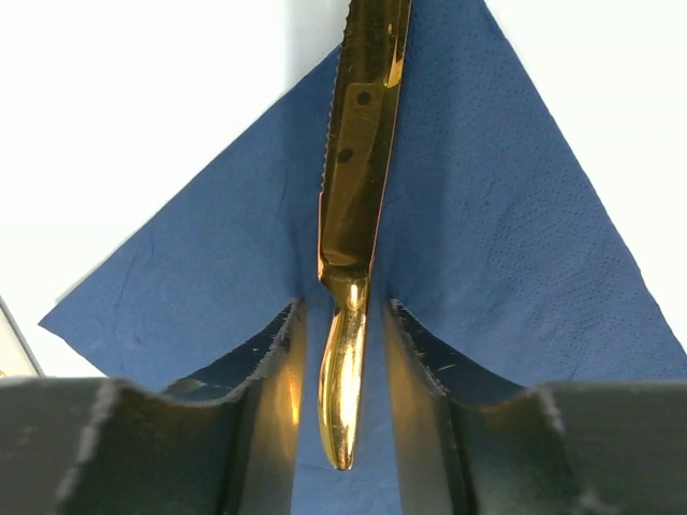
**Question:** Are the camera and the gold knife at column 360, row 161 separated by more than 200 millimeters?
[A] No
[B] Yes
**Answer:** A

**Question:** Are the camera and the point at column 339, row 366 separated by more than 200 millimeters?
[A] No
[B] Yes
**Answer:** A

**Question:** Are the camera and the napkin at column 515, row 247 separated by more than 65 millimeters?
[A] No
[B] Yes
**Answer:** B

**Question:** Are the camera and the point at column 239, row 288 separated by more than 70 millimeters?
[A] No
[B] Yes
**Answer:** B

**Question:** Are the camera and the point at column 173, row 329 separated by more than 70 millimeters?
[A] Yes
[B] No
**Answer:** A

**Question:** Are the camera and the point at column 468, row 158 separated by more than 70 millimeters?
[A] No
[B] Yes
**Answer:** B

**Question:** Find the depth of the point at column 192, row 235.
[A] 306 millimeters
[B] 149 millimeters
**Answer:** B

